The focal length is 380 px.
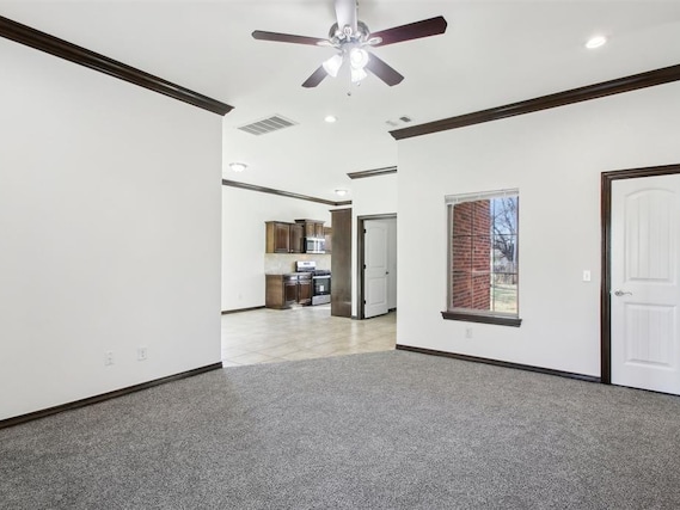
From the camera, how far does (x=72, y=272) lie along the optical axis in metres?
3.17

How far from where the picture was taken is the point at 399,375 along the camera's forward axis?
395cm

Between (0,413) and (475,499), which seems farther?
(0,413)

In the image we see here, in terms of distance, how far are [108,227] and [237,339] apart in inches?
115

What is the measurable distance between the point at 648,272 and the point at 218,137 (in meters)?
4.51

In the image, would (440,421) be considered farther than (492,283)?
No

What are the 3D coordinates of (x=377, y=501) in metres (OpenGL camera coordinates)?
(0.19, -1.25, -1.94)

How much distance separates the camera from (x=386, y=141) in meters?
5.44

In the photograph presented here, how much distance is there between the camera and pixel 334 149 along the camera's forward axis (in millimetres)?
5869

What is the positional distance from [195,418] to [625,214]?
4.19 metres

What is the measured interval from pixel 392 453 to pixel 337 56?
104 inches

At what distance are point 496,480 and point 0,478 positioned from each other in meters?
2.77

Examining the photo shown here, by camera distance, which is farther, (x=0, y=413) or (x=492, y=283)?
(x=492, y=283)

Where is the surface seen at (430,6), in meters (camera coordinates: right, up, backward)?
(0.62, 1.68, -2.56)

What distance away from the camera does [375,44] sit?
7.95ft

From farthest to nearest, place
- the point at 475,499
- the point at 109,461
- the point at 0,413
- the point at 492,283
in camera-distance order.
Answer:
the point at 492,283, the point at 0,413, the point at 109,461, the point at 475,499

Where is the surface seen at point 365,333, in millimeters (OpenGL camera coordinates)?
(411, -1275, -6166)

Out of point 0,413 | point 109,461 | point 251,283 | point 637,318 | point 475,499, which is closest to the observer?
point 475,499

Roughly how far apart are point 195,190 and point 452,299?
3.23 m

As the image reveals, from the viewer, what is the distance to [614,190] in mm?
3585

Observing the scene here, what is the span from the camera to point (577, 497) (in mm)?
1929

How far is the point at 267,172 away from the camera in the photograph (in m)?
7.48

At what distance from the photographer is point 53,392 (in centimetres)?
306
